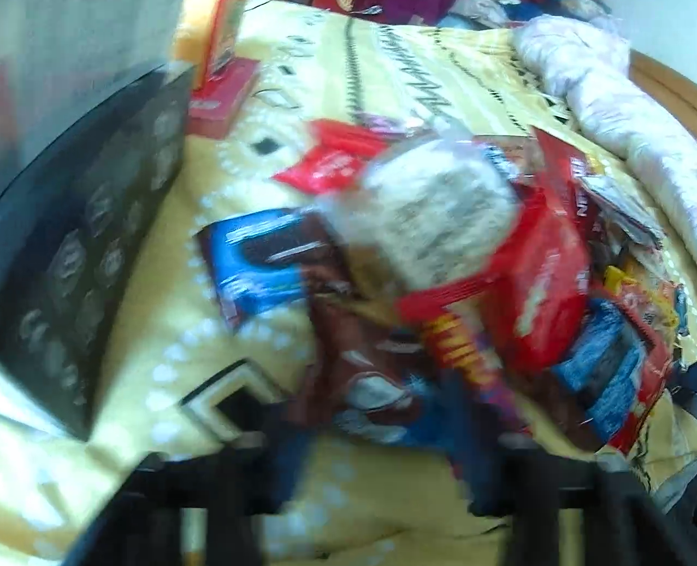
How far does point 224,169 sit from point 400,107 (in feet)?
0.912

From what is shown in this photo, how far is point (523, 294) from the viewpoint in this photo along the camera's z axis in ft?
0.428

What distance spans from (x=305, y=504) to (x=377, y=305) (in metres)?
0.091

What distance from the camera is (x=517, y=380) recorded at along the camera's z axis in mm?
140

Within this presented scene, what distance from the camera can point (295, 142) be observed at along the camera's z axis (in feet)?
0.806

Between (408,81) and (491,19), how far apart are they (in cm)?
116.1

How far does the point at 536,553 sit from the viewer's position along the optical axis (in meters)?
0.037

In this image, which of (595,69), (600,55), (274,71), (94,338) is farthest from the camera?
(600,55)

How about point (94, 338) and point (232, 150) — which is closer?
point (94, 338)

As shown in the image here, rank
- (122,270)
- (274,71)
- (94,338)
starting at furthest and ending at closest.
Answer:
(274,71) → (122,270) → (94,338)

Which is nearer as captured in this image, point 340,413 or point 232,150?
point 340,413

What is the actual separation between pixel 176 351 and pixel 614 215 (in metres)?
0.291

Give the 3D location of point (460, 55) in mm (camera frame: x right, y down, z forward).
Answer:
(353, -766, 885)

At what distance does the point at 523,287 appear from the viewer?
0.131 metres

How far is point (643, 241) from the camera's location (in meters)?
0.178

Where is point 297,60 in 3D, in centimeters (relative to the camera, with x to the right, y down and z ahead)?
(-7.5, -30.4, 38.1)

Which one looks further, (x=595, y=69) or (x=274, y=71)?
(x=595, y=69)

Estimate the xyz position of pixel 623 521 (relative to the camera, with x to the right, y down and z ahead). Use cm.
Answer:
(5.5, 4.9, 3.7)

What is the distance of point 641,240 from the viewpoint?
7.08 inches

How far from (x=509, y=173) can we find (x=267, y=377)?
6.60 inches

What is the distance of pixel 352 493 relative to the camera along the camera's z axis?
104 millimetres

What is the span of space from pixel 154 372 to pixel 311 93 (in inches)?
12.64

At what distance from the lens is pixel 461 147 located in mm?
163
